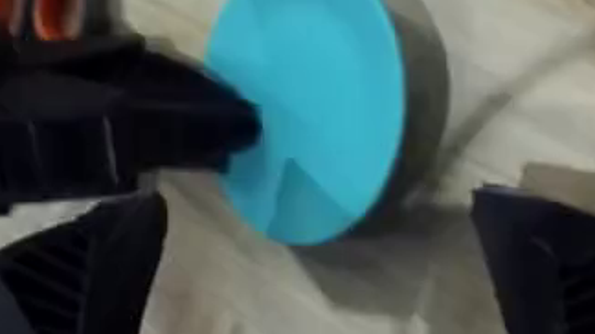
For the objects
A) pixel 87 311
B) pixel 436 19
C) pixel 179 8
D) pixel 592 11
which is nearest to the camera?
pixel 87 311

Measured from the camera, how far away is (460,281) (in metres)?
0.259

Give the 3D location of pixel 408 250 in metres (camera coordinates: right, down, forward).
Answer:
(0.044, 0.033, 0.268)

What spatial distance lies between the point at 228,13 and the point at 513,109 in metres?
0.126

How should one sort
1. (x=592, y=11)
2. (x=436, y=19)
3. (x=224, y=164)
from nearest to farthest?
(x=592, y=11)
(x=436, y=19)
(x=224, y=164)

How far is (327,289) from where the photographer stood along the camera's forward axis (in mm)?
286

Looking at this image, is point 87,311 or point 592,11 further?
point 592,11

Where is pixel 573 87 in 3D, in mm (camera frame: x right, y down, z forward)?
(98, -28, 235)

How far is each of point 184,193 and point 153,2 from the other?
0.304 ft

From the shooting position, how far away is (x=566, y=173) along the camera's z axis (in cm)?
23.8

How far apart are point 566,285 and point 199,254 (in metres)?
0.205

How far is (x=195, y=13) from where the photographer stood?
0.310 m

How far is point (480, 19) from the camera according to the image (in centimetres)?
24.9

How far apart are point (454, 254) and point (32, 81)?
17.2 cm

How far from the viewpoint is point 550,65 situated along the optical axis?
238mm

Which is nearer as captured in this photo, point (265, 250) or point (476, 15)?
point (476, 15)

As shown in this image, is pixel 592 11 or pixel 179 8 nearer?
pixel 592 11

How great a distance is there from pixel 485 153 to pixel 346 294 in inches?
3.28

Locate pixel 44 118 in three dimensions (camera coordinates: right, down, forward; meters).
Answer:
(-0.086, -0.017, 0.232)

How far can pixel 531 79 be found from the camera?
0.242 metres

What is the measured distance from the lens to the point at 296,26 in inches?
10.48

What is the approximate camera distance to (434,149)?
0.260 m

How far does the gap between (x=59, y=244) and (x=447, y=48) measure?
0.162 m
